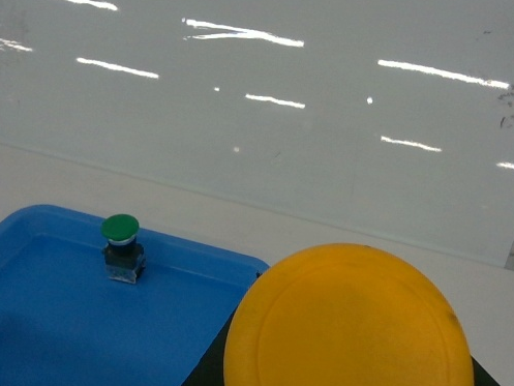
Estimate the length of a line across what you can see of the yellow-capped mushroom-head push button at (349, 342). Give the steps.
Physical size ≈ 3.9 cm
Edges: (227, 342), (465, 342)
Size in pixels = 465 − 227 = 238 px
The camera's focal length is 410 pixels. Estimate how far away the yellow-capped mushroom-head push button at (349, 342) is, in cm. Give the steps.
Distance from the camera = focal length × physical size / size in pixels = 410 × 3.9 / 238 = 6.7 cm
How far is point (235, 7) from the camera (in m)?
0.56
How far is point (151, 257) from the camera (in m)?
0.49
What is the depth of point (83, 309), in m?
0.43
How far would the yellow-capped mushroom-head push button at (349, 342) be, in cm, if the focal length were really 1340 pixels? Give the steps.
Distance from the camera = focal length × physical size / size in pixels = 1340 × 3.9 / 238 = 22.0 cm
